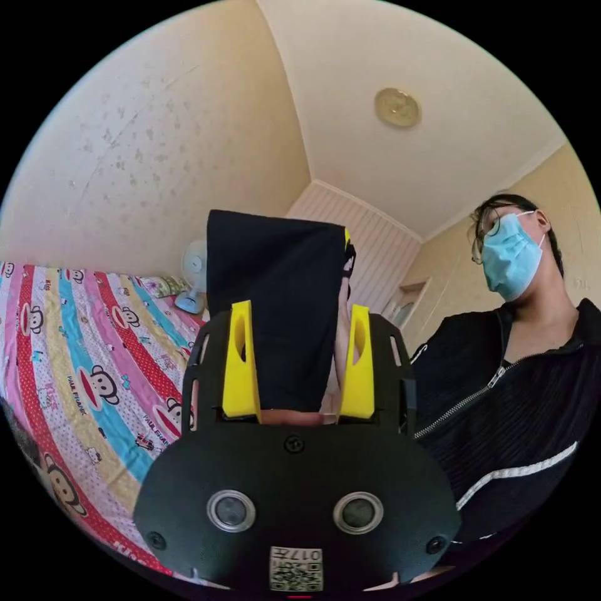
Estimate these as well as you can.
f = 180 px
I'd like the distance from the camera to point (225, 195). [cm]
The range from the camera to point (225, 195) is 151 cm.
is there a small fan here
Answer yes or no.
yes
Is point (208, 168) nearer the camera than point (380, 240), or is it the reverse?
Between point (208, 168) and point (380, 240), the lens is nearest to point (208, 168).
